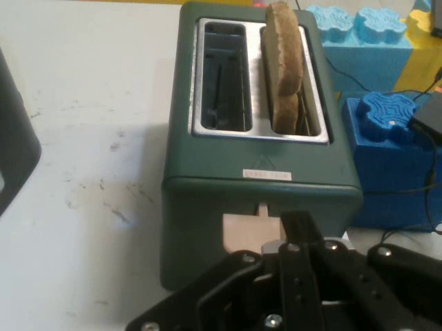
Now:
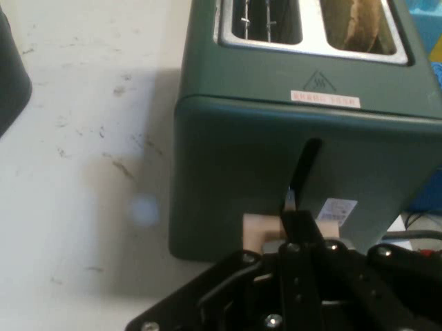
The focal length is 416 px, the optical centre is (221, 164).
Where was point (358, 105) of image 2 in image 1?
[290, 178]
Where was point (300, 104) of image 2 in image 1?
[249, 180]
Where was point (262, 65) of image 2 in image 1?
[222, 150]
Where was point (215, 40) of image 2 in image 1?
[189, 131]
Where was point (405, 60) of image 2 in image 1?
[327, 139]
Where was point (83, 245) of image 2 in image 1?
[91, 282]
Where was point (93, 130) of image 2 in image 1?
[94, 183]
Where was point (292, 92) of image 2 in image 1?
[244, 170]
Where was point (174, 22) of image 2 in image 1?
[159, 82]
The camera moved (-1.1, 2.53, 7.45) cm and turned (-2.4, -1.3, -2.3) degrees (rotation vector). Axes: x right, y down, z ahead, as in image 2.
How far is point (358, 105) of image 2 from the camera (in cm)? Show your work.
In image 1: (290, 178)
Lens distortion: small
Without the rotation = (290, 178) rotated by (2.4, 1.3, 2.3) degrees = (299, 164)
Disparity in x = 299 − 358 = -59 px
Pixels from centre = 299 − 221 = 78 px
Depth = (focal length × move right − pixels from centre × move ahead) / disparity = (416 × (-1.1) − 78 × 7.45) / (-59) = (-457.6 − 581.1) / (-59) = -1038.7 / (-59) = 17.6 cm
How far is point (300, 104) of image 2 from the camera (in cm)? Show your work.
In image 1: (249, 180)
Lens distortion: small
Without the rotation = (249, 180) rotated by (2.4, 1.3, 2.3) degrees = (258, 164)
Disparity in y = 164 − 104 = 60 px
Pixels from centre = 164 − 164 = 0 px
Depth = (focal length × move down − pixels from centre × move ahead) / disparity = (416 × 2.53 − 0 × 7.45) / 60 = (1052.48 − 0) / 60 = 1052.48 / 60 = 17.5 cm
